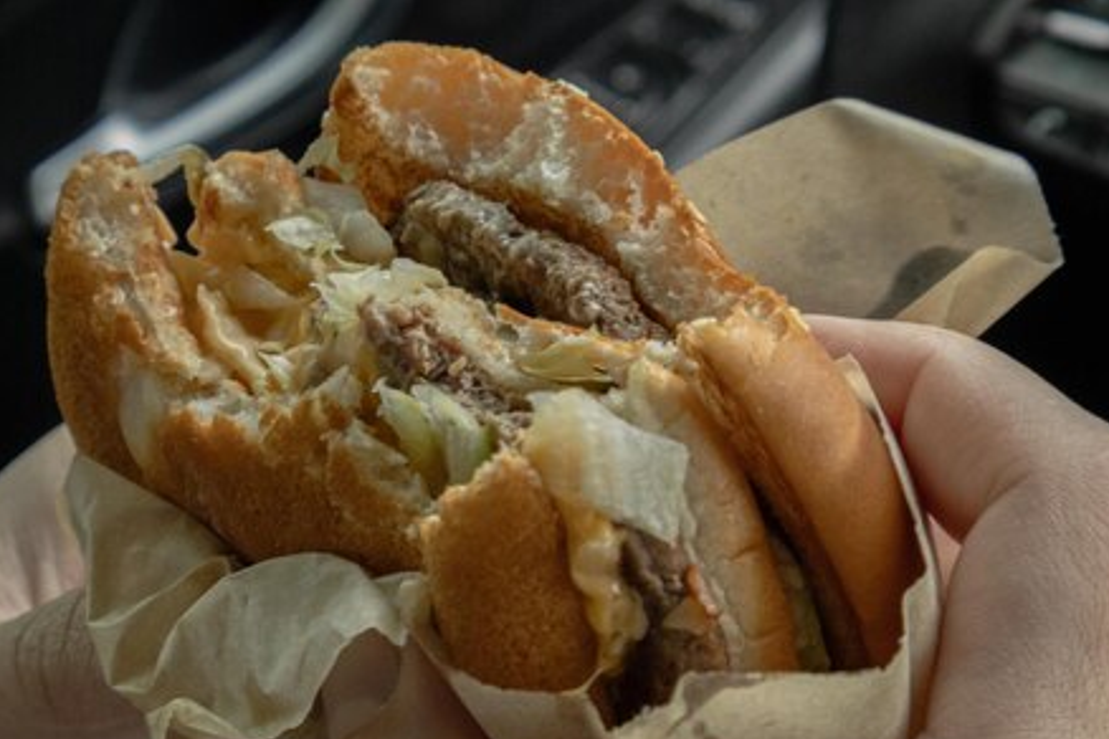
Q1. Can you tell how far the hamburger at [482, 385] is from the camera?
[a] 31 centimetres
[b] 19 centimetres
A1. a

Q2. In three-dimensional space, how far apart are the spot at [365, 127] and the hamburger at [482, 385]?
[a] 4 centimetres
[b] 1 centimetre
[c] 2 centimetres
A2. a

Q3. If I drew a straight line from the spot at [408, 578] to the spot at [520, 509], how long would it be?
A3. 2 centimetres

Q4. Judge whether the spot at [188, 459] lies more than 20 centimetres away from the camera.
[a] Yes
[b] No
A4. a

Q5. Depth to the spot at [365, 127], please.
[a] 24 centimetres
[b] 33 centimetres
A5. b

